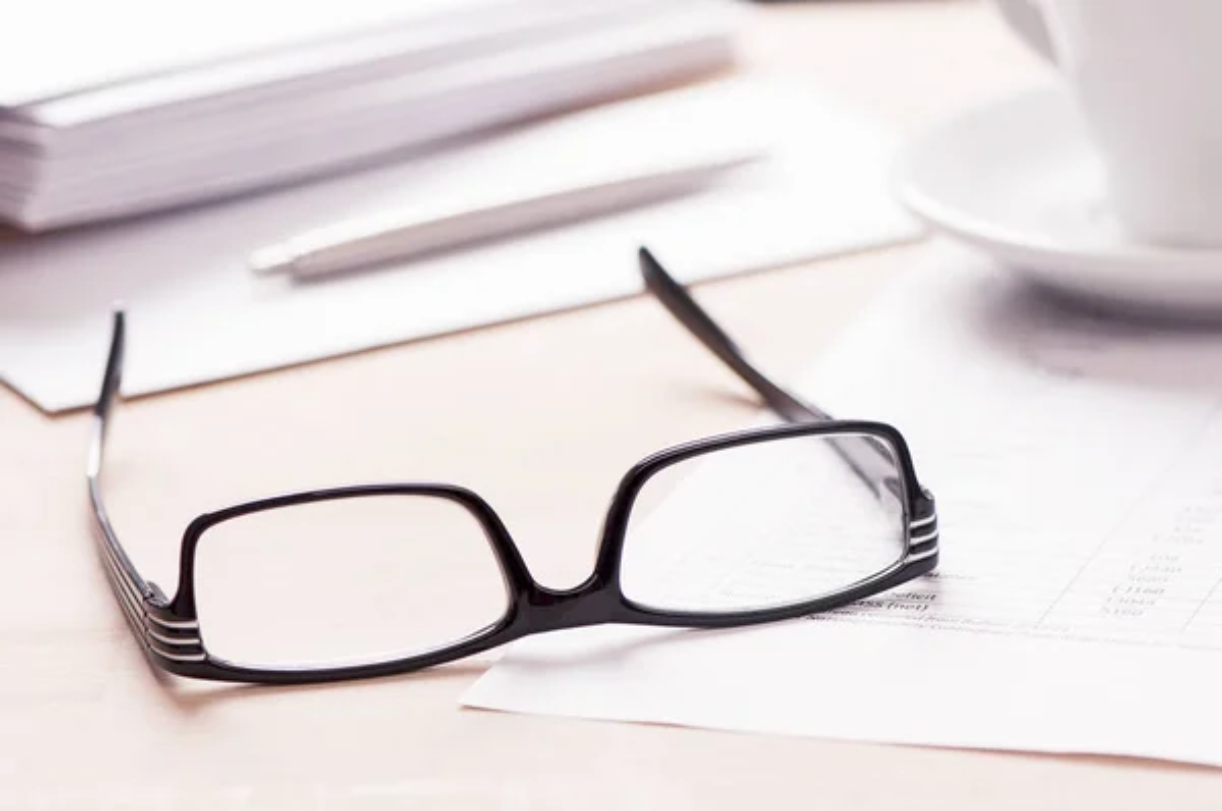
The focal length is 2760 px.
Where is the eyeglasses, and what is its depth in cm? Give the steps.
Location: (479, 579)
Opposite edges: (119, 598), (931, 500)
Span in pixels = √((931 - 119)² + (598 - 500)²) = 818 px
Physical span ≈ 14.1 cm
Distance from the camera = focal length · physical span / span in pixels = 2760 · 14.1 / 818 = 47.6 cm
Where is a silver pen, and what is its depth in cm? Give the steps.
Location: (483, 219)
Opposite edges: (251, 267), (756, 157)
Span in pixels = √((756 - 251)² + (267 - 157)²) = 517 px
Physical span ≈ 12.1 cm
Distance from the camera = focal length · physical span / span in pixels = 2760 · 12.1 / 517 = 64.6 cm
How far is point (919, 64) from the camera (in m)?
0.794
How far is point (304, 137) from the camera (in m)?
0.692
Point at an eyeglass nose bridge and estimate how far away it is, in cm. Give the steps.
Location: (569, 606)
Opposite edges: (520, 612), (620, 600)
Span in pixels = √((620 - 520)² + (612 - 600)²) = 101 px
Physical span ≈ 1.6 cm
Distance from the camera = focal length · physical span / span in pixels = 2760 · 1.6 / 101 = 43.7 cm
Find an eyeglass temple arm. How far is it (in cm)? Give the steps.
Location: (106, 534)
Opposite edges: (115, 314), (131, 620)
Span in pixels = √((131 - 115)² + (620 - 314)²) = 306 px
Physical span ≈ 5.2 cm
Distance from the camera = focal length · physical span / span in pixels = 2760 · 5.2 / 306 = 46.9 cm
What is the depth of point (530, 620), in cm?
44.8
